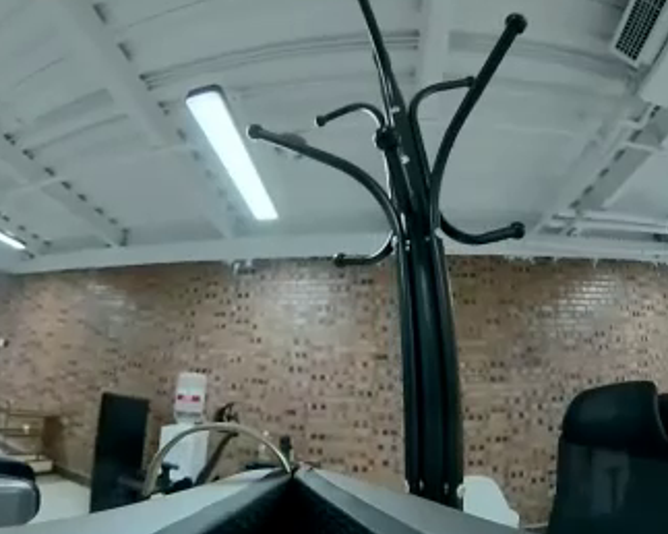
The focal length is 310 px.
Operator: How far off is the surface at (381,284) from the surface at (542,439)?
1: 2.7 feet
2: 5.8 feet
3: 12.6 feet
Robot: 3
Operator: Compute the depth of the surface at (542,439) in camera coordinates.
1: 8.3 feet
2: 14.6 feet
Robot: 2
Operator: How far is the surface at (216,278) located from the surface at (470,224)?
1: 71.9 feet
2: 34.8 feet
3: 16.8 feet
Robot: 3
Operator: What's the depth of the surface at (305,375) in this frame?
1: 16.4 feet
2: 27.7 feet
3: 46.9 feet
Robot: 1
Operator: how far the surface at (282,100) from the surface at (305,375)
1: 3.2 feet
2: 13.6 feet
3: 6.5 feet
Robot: 2
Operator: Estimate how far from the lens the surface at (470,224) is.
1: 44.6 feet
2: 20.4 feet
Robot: 2
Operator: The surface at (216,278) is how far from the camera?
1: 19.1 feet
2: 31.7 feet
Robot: 1
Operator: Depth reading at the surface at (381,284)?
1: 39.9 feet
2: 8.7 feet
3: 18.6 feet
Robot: 3
